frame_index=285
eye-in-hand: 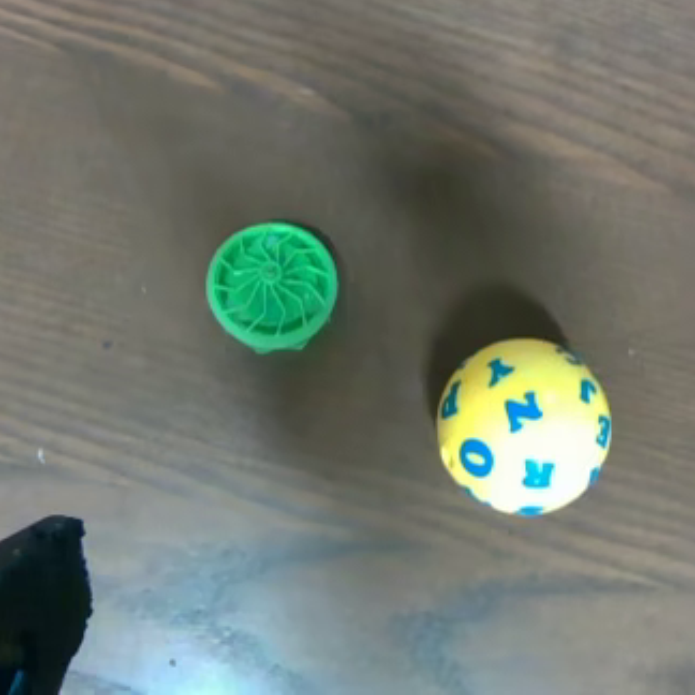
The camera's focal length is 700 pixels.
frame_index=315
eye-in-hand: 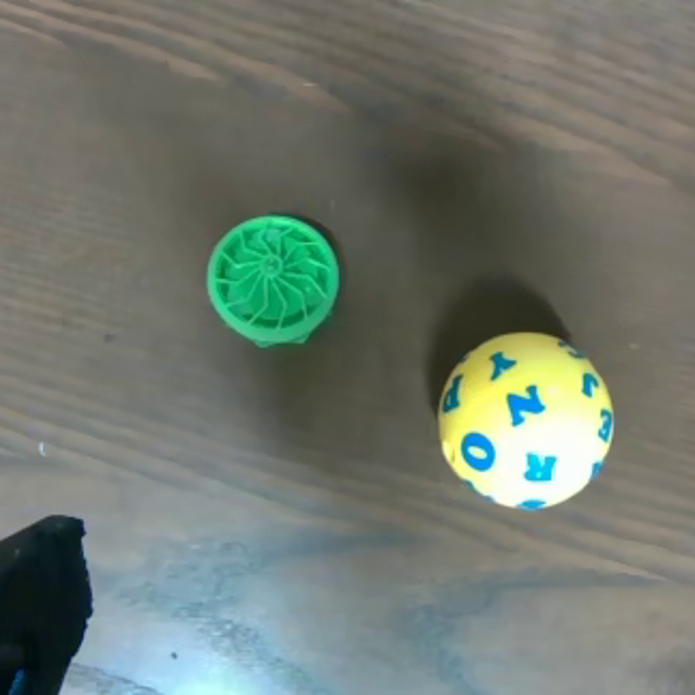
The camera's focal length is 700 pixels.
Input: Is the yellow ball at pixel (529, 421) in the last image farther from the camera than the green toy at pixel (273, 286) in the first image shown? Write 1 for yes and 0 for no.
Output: 0
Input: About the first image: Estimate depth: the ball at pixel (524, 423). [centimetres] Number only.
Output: 24
